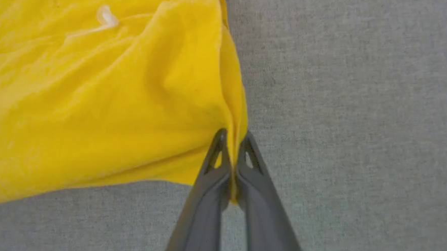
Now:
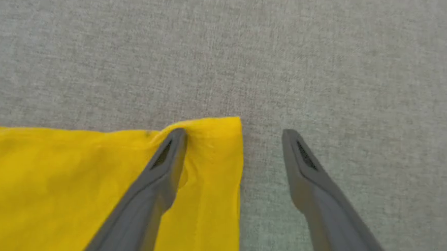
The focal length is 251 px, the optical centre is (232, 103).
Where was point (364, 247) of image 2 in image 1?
on the gripper
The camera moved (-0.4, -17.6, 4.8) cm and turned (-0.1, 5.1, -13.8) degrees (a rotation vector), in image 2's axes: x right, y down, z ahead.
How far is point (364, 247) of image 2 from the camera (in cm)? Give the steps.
In image 1: it moves with the camera, so can't triangulate
Estimated depth ≈ 6.1 cm
